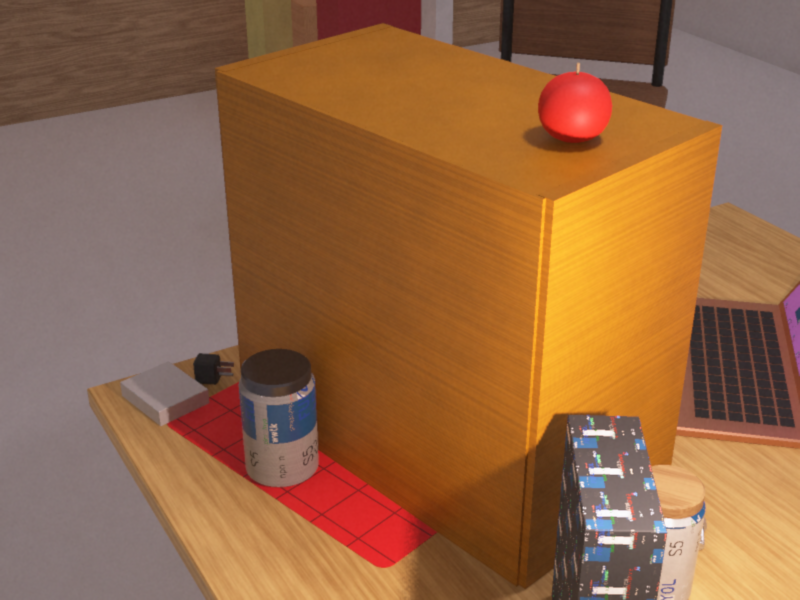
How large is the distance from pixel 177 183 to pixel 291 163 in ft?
7.747

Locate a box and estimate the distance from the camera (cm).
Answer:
(608, 514), 84.7 cm

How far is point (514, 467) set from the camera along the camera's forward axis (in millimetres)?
1010

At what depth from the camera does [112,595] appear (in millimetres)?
1894

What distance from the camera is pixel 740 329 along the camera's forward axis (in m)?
1.460

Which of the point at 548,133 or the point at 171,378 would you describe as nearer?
the point at 548,133

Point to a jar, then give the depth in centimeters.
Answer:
(279, 417), 114.7 centimeters

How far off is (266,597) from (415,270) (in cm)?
34.2

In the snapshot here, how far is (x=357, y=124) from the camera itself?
101.1cm

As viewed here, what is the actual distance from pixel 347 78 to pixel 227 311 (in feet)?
5.438

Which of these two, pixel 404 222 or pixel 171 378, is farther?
pixel 171 378

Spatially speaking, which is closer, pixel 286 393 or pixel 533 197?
pixel 533 197

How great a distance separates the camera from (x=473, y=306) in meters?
0.975

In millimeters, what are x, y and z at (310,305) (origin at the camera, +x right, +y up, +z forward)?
(-93, -6, 1165)

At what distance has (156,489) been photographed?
3.934ft

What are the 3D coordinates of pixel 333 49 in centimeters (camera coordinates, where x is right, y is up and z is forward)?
(-7.2, 26.9, 120.5)

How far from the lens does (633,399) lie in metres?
1.081

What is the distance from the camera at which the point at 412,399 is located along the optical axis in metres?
1.090

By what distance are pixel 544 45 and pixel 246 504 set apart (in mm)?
1903
